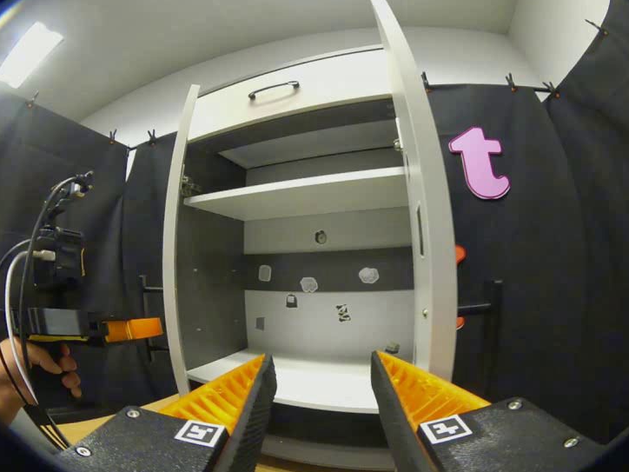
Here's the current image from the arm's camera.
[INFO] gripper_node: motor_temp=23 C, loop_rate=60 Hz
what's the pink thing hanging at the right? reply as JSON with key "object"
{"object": "letter t"}
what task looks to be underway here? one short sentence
Handheld grippers are being used at an open, mostly empty cabinet, possibly to open or close its doors.
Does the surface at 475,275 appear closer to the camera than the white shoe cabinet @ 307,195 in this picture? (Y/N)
N.
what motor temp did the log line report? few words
23 C
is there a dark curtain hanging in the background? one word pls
Yes
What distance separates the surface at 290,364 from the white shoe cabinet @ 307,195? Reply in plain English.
~50.1cm
